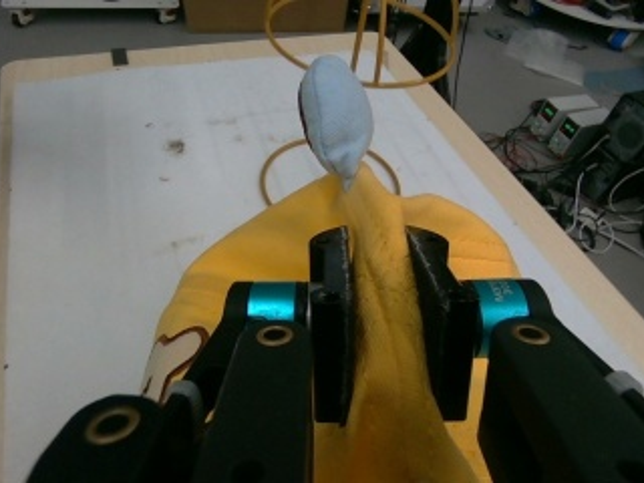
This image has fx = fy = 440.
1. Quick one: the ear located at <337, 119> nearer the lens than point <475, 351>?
No.
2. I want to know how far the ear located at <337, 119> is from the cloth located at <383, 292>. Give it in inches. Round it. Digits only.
2
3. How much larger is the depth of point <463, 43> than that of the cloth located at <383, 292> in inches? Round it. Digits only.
84
